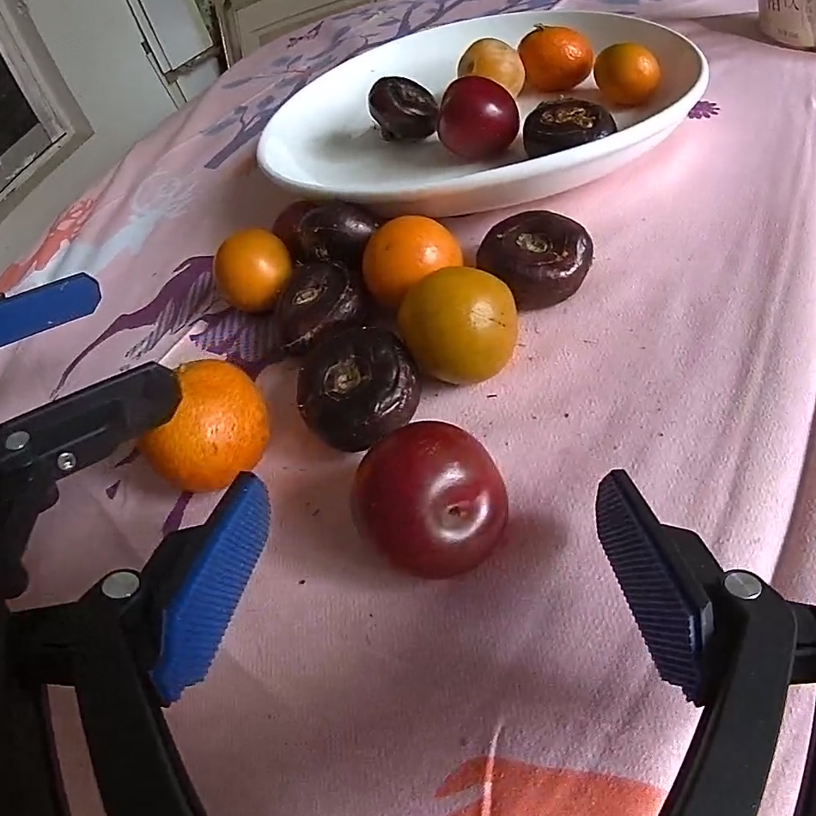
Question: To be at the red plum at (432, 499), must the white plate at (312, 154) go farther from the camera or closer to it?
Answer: closer

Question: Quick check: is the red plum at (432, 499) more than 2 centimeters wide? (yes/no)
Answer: yes

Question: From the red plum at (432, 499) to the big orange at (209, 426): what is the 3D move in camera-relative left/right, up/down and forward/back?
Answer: left: 6.8 centimeters, up: 0.9 centimeters and forward: 3.7 centimeters

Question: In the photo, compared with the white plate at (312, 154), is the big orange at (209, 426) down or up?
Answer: down

